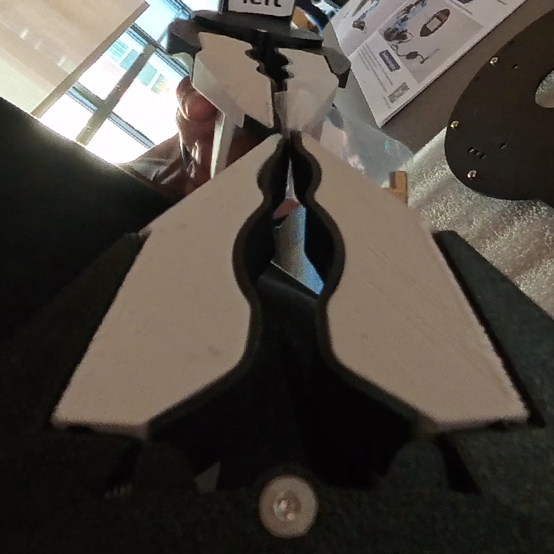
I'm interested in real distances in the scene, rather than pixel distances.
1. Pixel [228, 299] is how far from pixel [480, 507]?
4.5 cm
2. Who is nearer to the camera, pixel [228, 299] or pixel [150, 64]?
pixel [228, 299]
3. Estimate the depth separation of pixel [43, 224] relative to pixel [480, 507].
19.9 cm
